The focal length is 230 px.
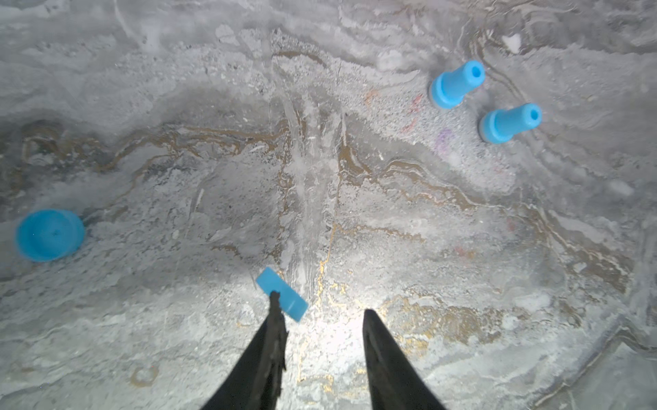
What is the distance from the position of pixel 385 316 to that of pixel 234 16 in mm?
224

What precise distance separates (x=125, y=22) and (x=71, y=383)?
200 mm

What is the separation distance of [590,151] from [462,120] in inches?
5.61

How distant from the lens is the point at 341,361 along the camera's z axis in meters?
0.16

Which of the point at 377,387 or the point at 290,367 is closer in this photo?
the point at 377,387

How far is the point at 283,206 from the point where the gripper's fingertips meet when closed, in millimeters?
79

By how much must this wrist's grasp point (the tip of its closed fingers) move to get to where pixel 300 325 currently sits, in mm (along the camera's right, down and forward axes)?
(-16, 33, 59)

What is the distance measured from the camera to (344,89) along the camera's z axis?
17.0 cm

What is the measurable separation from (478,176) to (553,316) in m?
0.13

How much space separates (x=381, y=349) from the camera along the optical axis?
7.4 centimetres

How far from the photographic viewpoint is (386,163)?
0.570 feet

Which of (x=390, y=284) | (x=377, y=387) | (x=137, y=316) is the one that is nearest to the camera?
(x=377, y=387)

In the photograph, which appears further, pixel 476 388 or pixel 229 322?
pixel 476 388

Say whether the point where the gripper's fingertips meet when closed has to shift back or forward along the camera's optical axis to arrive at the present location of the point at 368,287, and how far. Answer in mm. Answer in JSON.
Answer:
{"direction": "forward", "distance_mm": 71}

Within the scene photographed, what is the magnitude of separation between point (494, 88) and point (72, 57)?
0.30m

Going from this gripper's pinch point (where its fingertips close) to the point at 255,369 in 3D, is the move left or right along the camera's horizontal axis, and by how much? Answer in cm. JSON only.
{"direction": "left", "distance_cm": 1.8}

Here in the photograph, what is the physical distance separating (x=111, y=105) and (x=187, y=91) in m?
0.04

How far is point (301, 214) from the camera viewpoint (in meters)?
0.16

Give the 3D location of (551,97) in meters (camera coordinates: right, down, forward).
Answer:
(0.209, -0.082, 0.211)

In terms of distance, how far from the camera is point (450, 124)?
187mm

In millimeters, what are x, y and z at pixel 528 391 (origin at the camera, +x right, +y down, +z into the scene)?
(168, 153, 189)

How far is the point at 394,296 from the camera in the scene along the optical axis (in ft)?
0.56

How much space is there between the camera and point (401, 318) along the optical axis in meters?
0.17

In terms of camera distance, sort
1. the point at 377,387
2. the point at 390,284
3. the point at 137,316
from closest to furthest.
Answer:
1. the point at 377,387
2. the point at 137,316
3. the point at 390,284

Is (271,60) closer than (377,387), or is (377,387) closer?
(377,387)

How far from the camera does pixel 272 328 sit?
0.08 metres

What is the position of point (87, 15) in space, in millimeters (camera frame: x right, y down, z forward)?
(-143, -101, 139)
